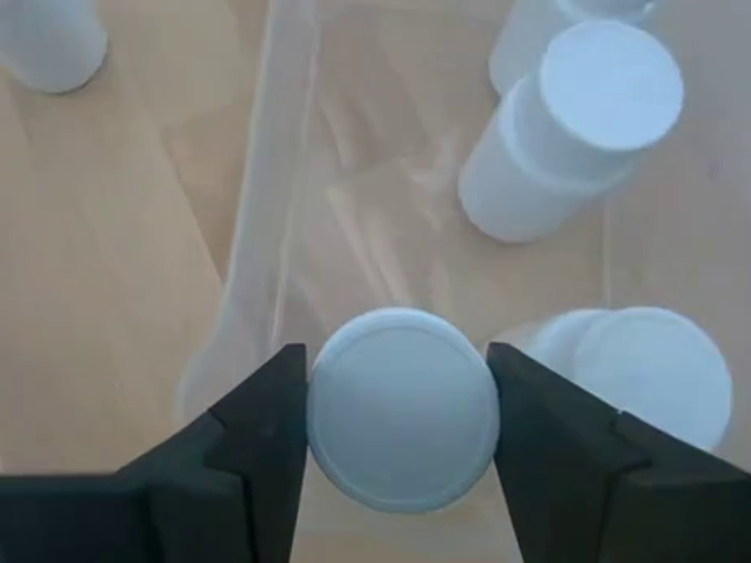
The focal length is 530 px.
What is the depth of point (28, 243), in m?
0.20
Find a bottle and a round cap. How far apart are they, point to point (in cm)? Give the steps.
Bottle: at (45, 35), depth ≈ 17.8 cm
Round cap: at (400, 383), depth ≈ 9.7 cm
Gap in the image plane ≈ 15.1 cm
Depth gap = 17.8 - 9.7 = 8.1 cm
Total distance = √(gap in the image plane² + depth gap²) = √(15.1² + 8.1²) = 17.1 cm
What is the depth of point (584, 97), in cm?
12.6
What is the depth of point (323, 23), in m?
0.22
